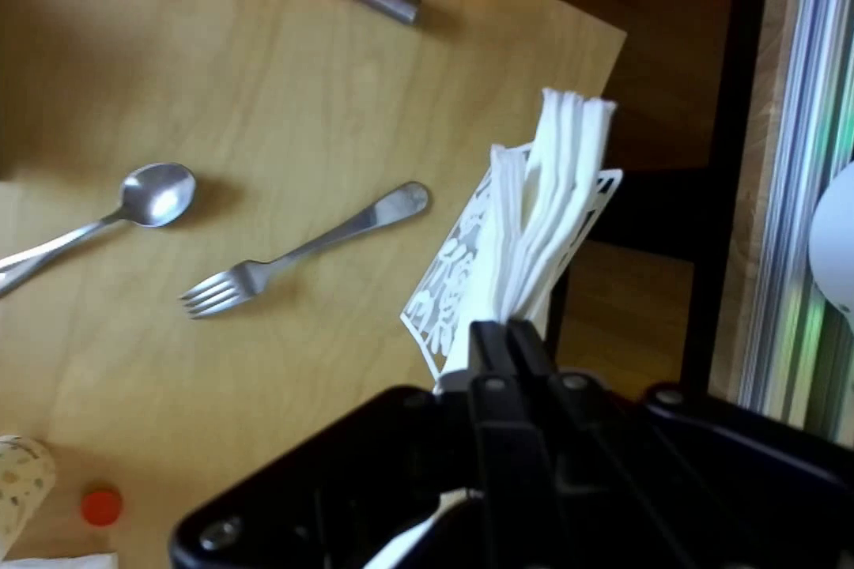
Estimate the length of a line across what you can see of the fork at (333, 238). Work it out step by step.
Actual size ~ 20.9 cm
Edges: (186, 309), (428, 193)
Size in pixels = sqrt((428 - 186)**2 + (309 - 193)**2) = 268 px
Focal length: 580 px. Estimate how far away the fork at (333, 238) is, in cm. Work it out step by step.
Depth = focal length * actual size / size in pixels = 580 * 20.9 / 268 = 45.2 cm
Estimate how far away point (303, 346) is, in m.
0.470
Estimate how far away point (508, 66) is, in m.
0.445
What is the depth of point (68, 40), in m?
0.410
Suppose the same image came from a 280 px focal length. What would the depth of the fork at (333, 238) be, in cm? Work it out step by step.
Depth = focal length * actual size / size in pixels = 280 * 20.9 / 268 = 21.8 cm
